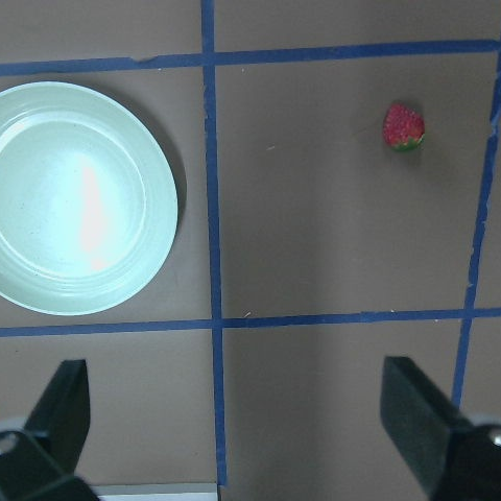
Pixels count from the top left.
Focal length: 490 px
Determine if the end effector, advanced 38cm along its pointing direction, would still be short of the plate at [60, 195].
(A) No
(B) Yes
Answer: A
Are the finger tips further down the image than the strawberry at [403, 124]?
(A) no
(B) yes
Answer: B
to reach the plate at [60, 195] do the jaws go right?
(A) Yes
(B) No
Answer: B
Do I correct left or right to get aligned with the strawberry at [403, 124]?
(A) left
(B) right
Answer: B
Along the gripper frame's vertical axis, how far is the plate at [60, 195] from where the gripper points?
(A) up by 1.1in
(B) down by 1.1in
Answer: A
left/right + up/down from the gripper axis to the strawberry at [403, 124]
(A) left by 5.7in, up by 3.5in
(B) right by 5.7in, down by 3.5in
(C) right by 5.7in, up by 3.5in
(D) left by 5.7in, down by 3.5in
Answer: C
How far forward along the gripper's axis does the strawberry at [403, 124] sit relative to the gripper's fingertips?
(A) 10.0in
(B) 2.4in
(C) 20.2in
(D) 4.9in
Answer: A
